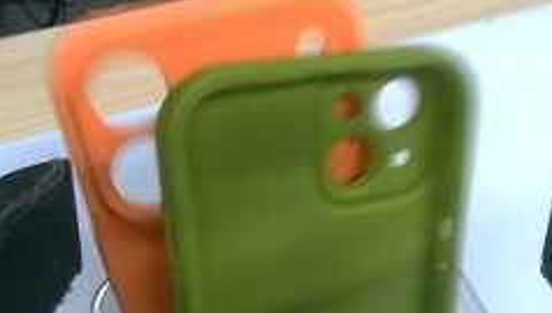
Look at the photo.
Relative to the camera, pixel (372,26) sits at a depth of 0.337 meters.
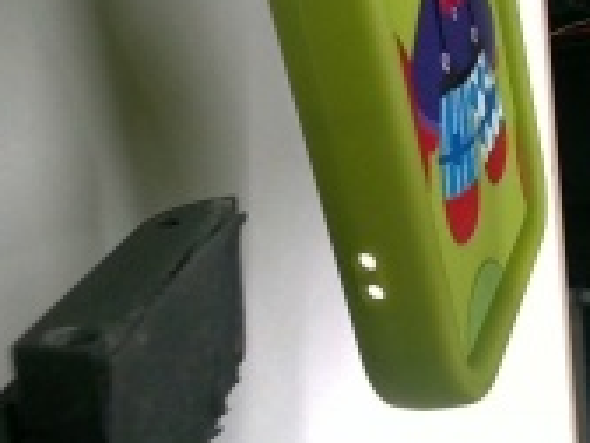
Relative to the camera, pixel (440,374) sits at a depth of 0.109 meters.
